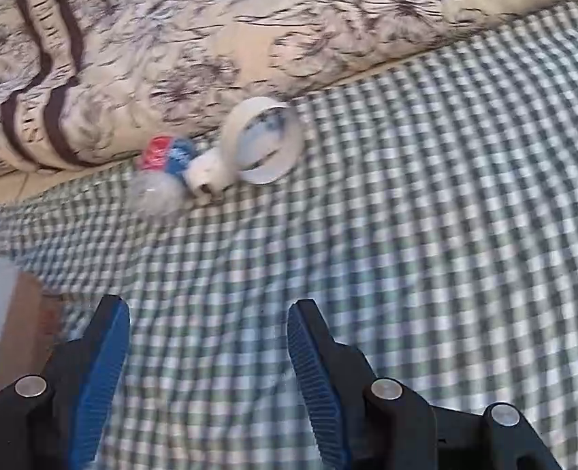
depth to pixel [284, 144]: 42.0 centimetres
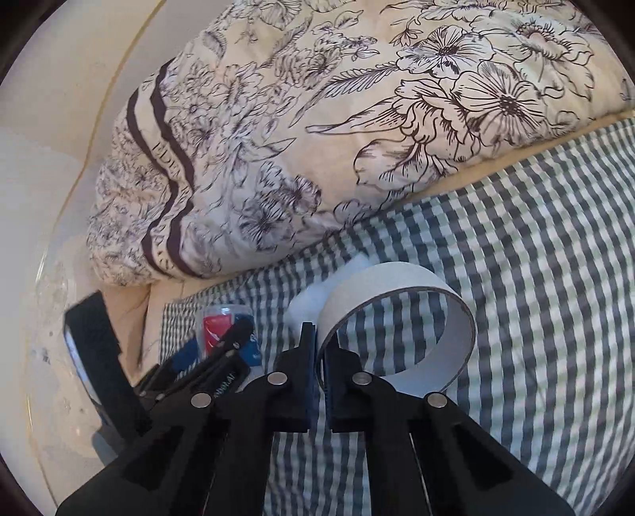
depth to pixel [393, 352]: 19.6 centimetres
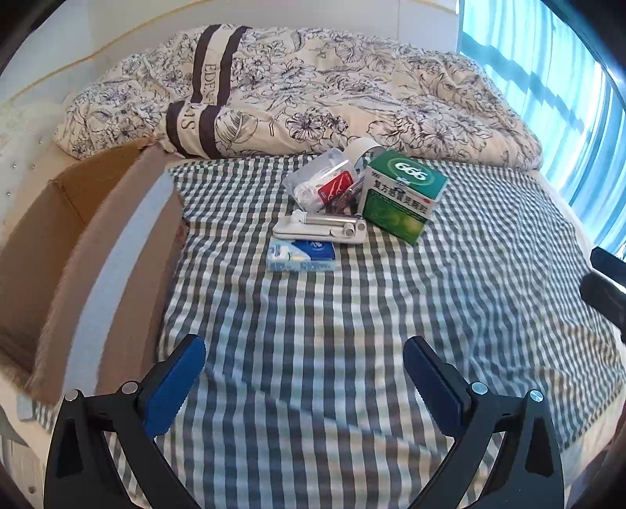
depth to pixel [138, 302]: 17.3 centimetres
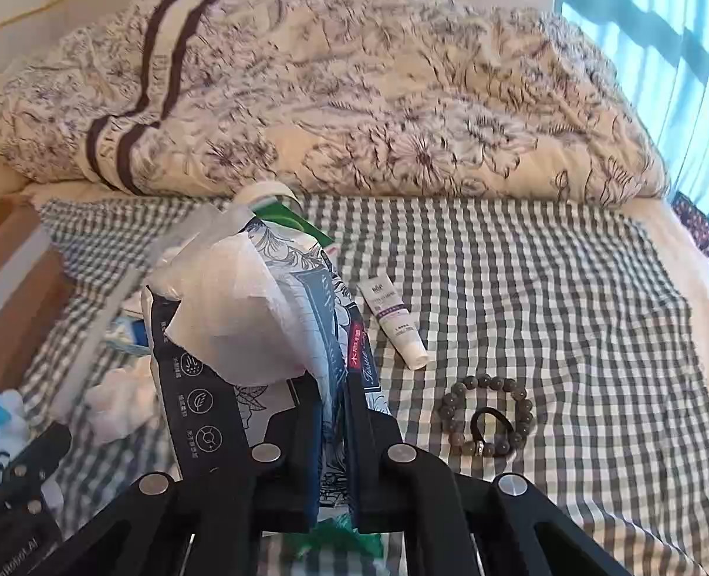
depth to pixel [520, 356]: 29.8 centimetres
